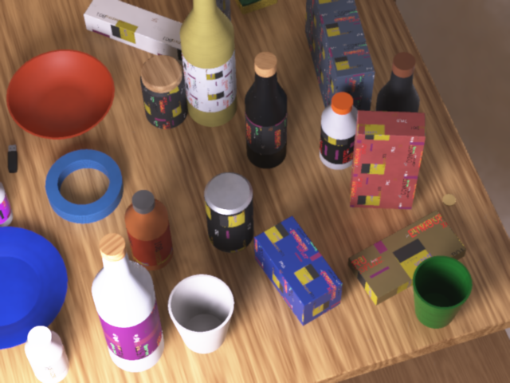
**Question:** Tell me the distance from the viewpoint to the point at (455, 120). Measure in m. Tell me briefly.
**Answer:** Somewhere near 2.49 m.

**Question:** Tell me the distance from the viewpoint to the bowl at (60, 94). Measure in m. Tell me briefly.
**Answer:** Somewhere near 1.93 m.

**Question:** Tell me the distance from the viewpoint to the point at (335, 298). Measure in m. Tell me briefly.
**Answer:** Somewhere near 1.72 m.

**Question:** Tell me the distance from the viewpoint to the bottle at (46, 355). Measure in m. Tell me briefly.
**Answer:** Somewhere near 1.63 m.

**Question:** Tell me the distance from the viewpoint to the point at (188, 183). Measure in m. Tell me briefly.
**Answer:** Somewhere near 1.85 m.

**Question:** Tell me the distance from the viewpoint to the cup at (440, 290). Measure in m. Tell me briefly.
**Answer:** Somewhere near 1.75 m.

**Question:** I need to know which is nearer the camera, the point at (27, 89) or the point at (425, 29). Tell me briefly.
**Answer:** The point at (27, 89) is closer to the camera.

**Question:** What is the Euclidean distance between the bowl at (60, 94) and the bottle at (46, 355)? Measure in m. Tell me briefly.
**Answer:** Roughly 0.47 m in a straight line.

